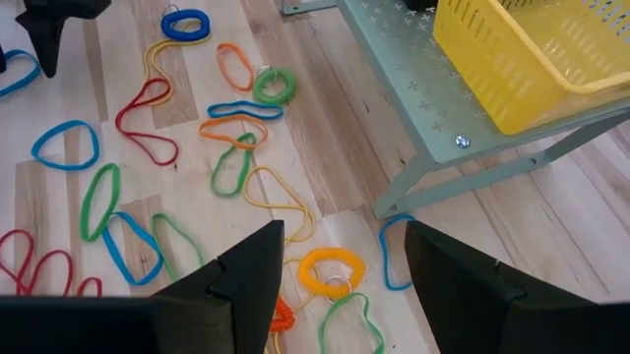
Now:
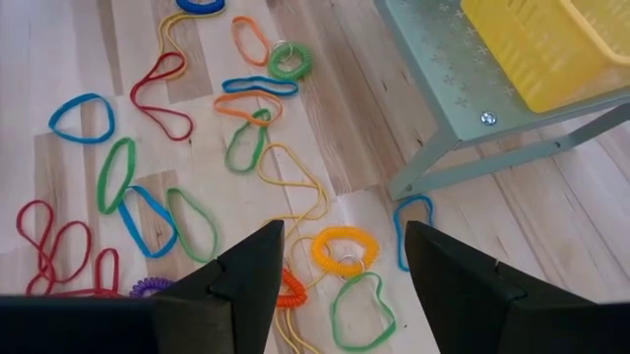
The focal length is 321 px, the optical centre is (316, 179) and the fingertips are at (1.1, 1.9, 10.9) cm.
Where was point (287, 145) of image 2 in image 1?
[273, 167]
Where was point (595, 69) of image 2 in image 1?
[554, 96]
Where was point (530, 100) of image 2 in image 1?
[500, 124]
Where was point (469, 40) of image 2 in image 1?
[442, 67]
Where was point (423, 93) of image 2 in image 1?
[401, 118]
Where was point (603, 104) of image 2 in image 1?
[569, 125]
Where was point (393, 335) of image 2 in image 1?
out of view
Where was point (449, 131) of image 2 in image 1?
[426, 154]
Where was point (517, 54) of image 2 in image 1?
[486, 81]
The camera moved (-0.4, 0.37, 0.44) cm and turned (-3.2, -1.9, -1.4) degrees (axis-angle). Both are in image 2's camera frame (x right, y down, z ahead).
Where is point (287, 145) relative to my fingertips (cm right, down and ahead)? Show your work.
Match in image 1: (273, 167)
Lens distortion: small
Corrected for the turn = (273, 167) rotated by (3.2, 1.9, 1.4) degrees = (284, 148)
Disparity in x = 284 - 287 = -3 px, too small to triangulate
Estimated depth: about 32.1 cm
Right of the camera = (x - centre x) * depth / focal length = (287 - 316) * 32.1 / 321 = -2.9 cm
Down from the camera = (y - centre y) * depth / focal length = (145 - 179) * 32.1 / 321 = -3.4 cm
From the fingertips = (right, down, depth) - fingertips = (-2.9, -3.4, 32.1) - (1.1, 1.9, 10.9) = (-4.0, -5.3, 21.2) cm
Is that point where the fingertips would close? no
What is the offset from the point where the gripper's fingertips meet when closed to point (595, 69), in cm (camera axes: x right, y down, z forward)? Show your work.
Match in image 1: (554, 96)
Lens distortion: small
Corrected for the turn = (554, 96) rotated by (3.2, 1.9, 1.4) degrees = (577, 80)
Disparity in x = 577 - 595 = -18 px
Pixels from centre = 577 - 316 = 261 px
Depth = (focal length * move right - pixels from centre * move ahead) / disparity = (321 * (-0.4) - 261 * 0.44) / (-18) = (-128.4 - 114.84) / (-18) = -243.24 / (-18) = 13.5 cm
Right of the camera: about 11.9 cm
Down from the camera: about -4.7 cm
From the fingertips = (right, down, depth) - fingertips = (11.9, -4.7, 13.5) - (1.1, 1.9, 10.9) = (10.8, -6.6, 2.6) cm
Is that point where the fingertips would close? no
